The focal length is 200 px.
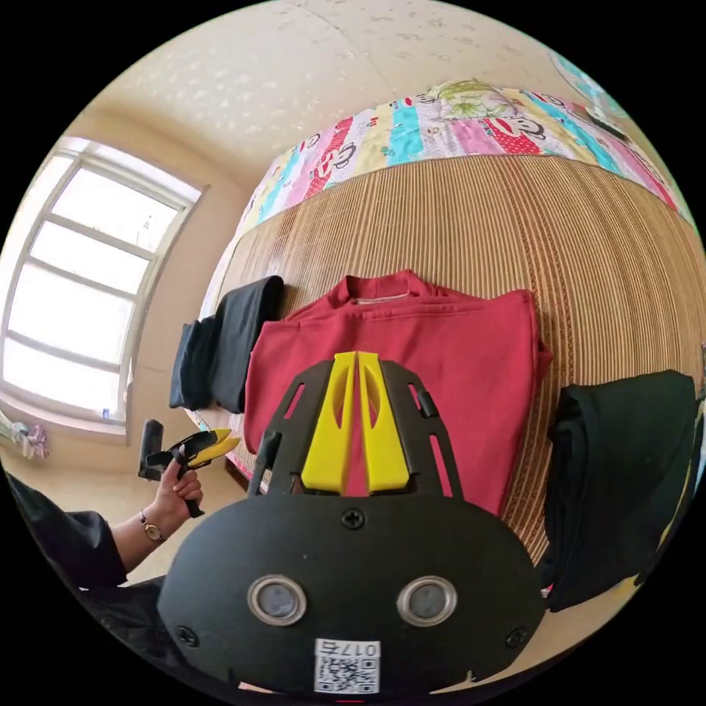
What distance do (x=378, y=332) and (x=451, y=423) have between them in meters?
0.163

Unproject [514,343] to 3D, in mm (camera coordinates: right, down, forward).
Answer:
(189, -20, 196)

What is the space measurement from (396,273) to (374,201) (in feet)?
0.802

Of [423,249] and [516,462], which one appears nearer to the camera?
[516,462]

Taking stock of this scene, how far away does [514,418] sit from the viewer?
0.181 m

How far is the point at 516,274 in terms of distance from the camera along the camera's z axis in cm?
23.2

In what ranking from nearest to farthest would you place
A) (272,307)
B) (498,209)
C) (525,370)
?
(525,370) < (498,209) < (272,307)

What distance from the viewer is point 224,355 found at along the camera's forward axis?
53.4 cm

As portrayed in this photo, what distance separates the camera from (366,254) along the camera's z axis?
0.381 meters

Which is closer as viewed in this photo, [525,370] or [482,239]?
[525,370]

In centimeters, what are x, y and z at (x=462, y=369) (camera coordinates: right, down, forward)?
(13.4, 1.1, 23.0)

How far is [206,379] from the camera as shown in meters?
0.590

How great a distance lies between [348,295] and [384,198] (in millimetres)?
274

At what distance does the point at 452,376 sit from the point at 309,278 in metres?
0.375

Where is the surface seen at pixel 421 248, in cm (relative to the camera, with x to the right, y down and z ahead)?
(12.2, -19.8, 32.0)

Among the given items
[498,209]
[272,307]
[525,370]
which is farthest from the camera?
[272,307]

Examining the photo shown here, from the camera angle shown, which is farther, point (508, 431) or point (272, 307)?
point (272, 307)

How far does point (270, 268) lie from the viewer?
55.9cm

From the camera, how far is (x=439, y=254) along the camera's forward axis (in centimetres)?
30.1

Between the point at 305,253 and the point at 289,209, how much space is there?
0.302 meters

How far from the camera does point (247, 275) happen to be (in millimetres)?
634

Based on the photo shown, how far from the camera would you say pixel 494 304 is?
0.721ft

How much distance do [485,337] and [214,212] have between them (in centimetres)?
166.2
